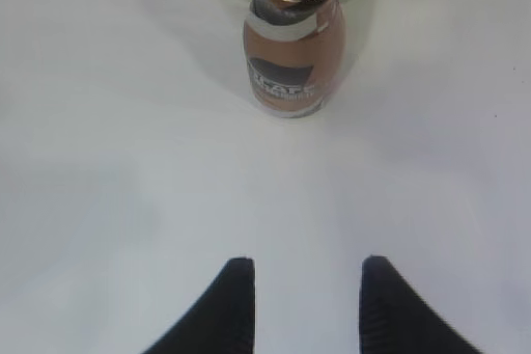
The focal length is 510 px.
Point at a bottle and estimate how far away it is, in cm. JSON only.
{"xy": [294, 23], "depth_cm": 23.7}
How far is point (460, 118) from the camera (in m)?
0.353
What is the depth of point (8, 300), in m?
0.322
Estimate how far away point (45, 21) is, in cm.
36.3
